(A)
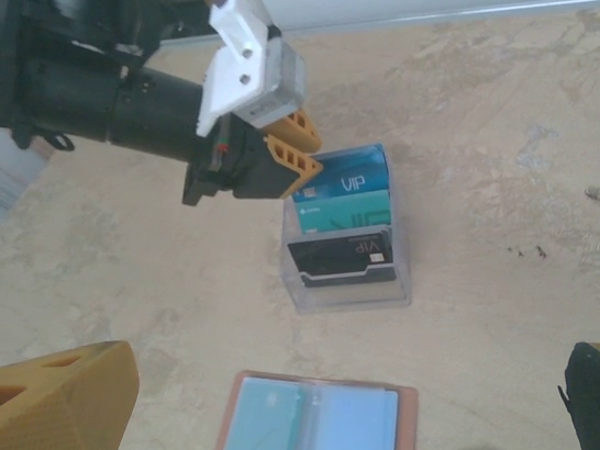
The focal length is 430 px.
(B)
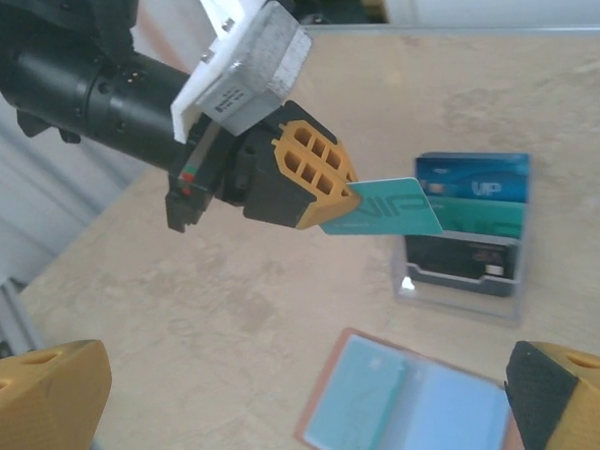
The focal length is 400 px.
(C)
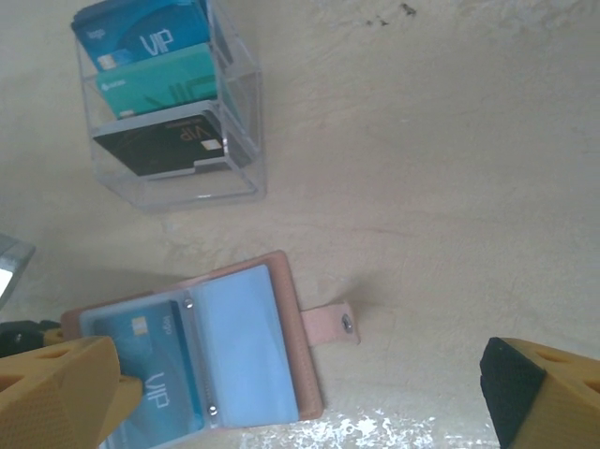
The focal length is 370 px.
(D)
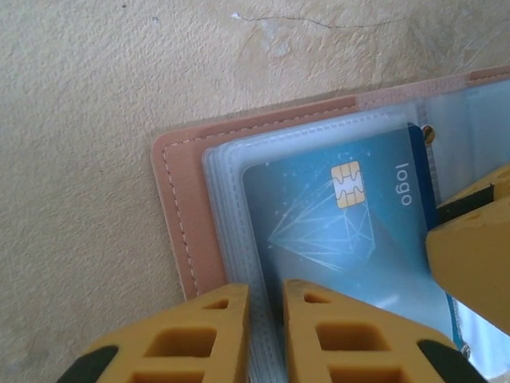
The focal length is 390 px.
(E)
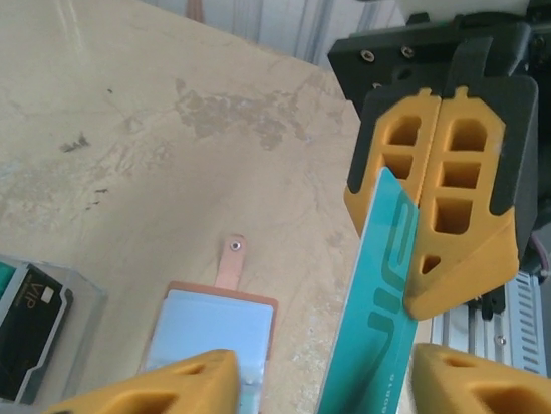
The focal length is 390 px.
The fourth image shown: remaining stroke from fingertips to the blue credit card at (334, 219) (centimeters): 1.3
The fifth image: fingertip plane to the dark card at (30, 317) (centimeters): 15.5
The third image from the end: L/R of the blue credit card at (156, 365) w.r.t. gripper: left
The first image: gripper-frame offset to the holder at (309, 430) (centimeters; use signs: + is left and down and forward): 3.3, 23.3, 15.2
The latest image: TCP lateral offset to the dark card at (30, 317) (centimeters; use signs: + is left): 21.5
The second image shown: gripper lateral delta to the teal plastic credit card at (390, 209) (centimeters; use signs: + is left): -4.7
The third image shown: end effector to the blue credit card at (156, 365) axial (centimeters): 10.1
